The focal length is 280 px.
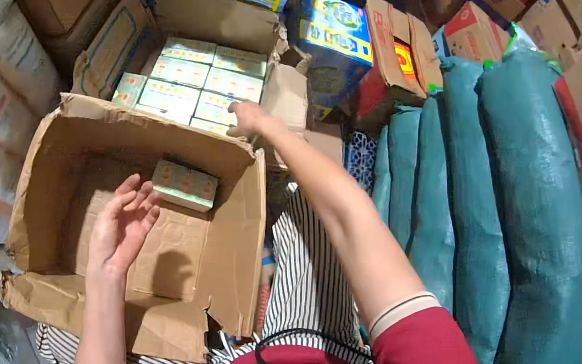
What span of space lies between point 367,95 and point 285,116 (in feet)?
1.86

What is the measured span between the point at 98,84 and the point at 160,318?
503mm

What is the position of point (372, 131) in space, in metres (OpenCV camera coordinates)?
(0.338, -0.197, 1.110)

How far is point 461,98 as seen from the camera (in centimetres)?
62.3

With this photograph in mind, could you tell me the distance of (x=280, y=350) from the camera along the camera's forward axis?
1.310ft

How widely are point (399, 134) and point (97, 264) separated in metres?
0.92

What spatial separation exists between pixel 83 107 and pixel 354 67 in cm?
65.4

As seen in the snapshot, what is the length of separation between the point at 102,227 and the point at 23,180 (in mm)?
194

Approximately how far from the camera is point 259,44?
0.66 m

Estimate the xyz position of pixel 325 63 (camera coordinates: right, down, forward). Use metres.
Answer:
(0.103, -0.318, 0.724)

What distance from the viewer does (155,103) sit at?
57.8cm

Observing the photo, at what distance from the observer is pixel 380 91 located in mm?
998

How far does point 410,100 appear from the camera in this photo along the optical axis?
0.86 metres

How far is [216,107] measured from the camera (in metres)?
0.62

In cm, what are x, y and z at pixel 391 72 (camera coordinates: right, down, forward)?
(34.3, -34.6, 84.1)

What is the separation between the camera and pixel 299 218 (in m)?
0.47

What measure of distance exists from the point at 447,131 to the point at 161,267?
2.613ft

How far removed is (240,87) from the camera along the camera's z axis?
25.83 inches
